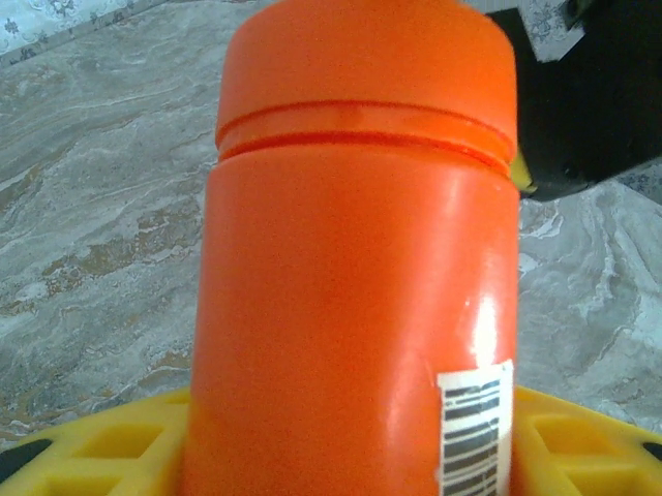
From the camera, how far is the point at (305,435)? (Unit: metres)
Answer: Estimated at 0.050m.
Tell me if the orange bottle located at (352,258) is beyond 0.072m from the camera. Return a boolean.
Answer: False
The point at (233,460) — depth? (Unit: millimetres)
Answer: It's about 53mm away.
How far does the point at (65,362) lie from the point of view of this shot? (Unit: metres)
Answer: About 0.246m from the camera.
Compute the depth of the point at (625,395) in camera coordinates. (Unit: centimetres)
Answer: Close to 33.8cm.
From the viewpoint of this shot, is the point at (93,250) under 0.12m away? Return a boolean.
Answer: False
